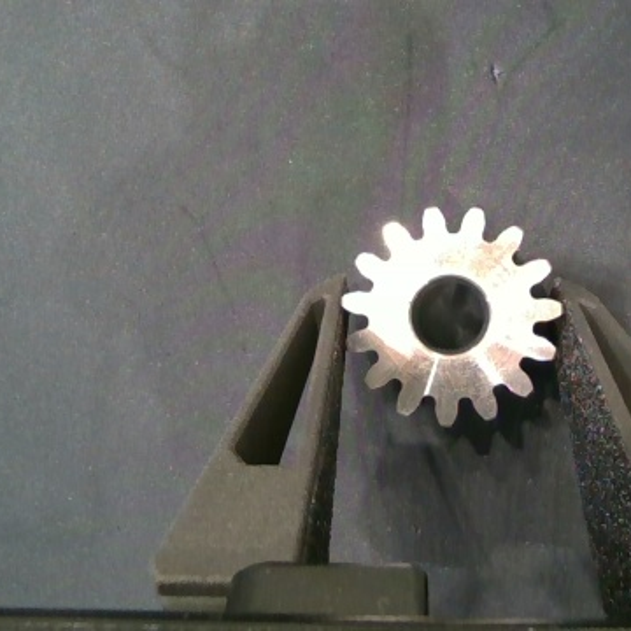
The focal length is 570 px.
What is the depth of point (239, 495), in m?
0.072
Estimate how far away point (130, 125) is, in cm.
14.1
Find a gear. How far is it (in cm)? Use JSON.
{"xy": [456, 347], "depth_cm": 12.5}
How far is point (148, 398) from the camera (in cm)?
14.0
